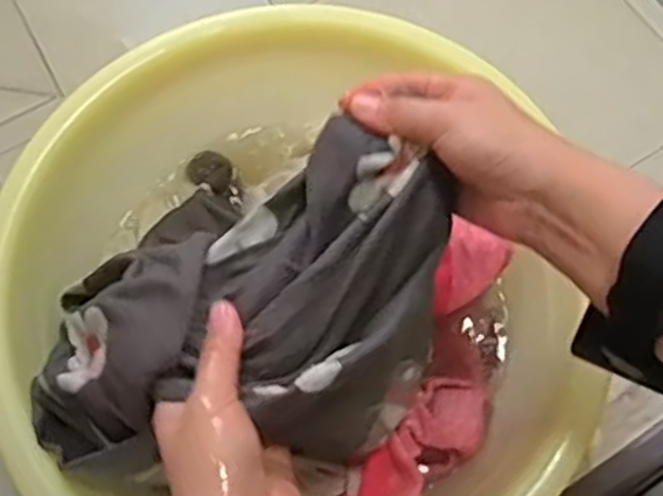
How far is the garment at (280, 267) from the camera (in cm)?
44.5
